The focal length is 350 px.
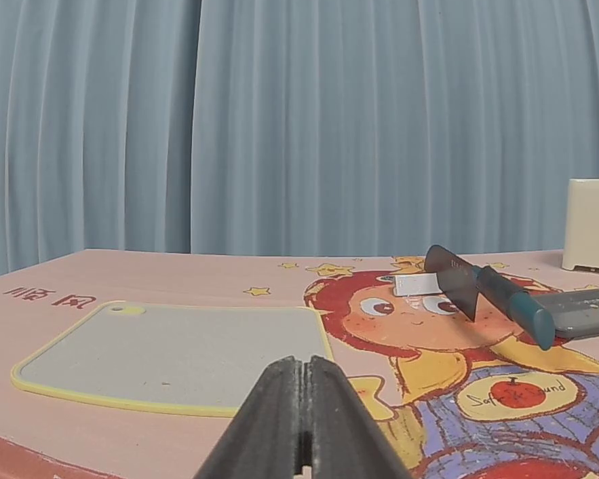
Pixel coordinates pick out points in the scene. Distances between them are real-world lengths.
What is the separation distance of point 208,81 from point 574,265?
3.714 feet

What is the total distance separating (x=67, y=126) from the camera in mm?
1190

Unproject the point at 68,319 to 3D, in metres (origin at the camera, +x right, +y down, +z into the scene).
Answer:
(-0.251, 0.094, 0.344)

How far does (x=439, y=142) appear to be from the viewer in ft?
3.69

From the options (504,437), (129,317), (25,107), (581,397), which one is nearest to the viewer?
(504,437)

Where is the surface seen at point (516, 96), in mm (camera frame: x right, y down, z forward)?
(807, -504, 1105)

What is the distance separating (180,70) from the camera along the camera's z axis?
109.8 centimetres

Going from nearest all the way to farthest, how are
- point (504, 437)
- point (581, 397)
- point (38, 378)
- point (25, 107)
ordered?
1. point (504, 437)
2. point (581, 397)
3. point (38, 378)
4. point (25, 107)

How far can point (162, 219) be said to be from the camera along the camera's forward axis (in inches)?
45.62

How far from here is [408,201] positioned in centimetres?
116.4

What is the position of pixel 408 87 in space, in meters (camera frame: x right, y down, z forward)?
(0.375, -0.510, 1.103)

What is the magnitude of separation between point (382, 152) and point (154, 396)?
1.06 metres

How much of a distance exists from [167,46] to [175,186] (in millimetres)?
506

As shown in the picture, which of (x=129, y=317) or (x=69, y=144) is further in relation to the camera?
(x=69, y=144)

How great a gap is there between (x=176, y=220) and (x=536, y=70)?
1.44 meters

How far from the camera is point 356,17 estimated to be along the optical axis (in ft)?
3.50

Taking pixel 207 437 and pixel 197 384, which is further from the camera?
pixel 197 384

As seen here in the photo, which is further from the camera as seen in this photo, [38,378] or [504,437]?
[38,378]

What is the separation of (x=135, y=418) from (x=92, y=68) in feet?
4.48

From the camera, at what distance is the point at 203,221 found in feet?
3.81

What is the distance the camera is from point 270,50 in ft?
3.59

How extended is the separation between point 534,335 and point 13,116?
5.777ft

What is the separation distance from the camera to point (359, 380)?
265mm
